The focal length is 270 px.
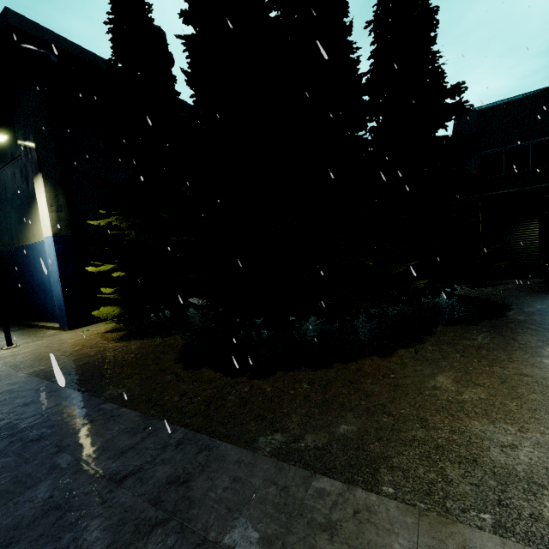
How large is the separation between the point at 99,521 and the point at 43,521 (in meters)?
0.75

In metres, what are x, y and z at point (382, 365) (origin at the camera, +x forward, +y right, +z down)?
(6.87, 2.69, 2.29)

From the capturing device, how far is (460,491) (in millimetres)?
3322

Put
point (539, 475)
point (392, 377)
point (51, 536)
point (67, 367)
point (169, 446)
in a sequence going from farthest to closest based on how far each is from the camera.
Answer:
point (67, 367)
point (392, 377)
point (169, 446)
point (539, 475)
point (51, 536)

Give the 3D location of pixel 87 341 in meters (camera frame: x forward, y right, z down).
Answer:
(12.27, -8.38, 3.01)

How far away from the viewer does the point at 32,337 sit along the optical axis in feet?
47.6

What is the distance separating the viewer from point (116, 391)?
7.01 meters

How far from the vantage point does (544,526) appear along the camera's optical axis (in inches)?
112

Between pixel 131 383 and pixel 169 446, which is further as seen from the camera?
pixel 131 383

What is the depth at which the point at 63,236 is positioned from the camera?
15086mm

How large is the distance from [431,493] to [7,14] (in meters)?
23.0

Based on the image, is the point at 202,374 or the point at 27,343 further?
the point at 27,343

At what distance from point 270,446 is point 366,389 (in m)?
2.48

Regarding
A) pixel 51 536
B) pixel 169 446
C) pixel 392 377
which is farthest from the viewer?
pixel 392 377

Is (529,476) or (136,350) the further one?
(136,350)

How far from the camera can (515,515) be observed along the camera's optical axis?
2.98m

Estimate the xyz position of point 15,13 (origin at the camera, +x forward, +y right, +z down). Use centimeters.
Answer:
(1324, -1252, -1260)

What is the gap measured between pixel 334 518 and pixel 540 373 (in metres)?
5.65

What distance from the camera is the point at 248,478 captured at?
367cm

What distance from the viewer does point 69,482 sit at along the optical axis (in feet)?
12.9

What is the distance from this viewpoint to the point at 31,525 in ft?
10.9

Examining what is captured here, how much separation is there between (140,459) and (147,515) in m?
1.12

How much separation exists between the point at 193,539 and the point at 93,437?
312 centimetres
